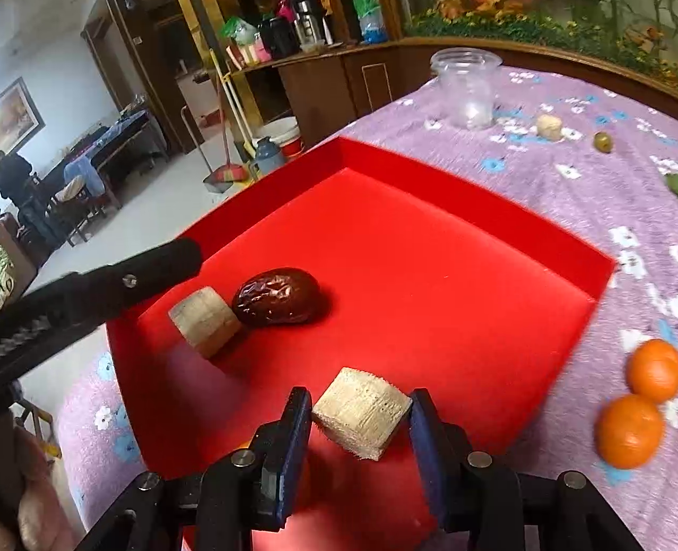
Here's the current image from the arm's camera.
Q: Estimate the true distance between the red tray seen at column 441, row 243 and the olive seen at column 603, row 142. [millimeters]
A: Around 252 millimetres.
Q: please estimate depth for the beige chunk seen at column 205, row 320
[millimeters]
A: About 165 millimetres from the camera.
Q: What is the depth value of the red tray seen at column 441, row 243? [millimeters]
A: Roughly 200 millimetres from the viewpoint.
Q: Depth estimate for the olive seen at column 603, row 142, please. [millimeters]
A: 240 millimetres, roughly.
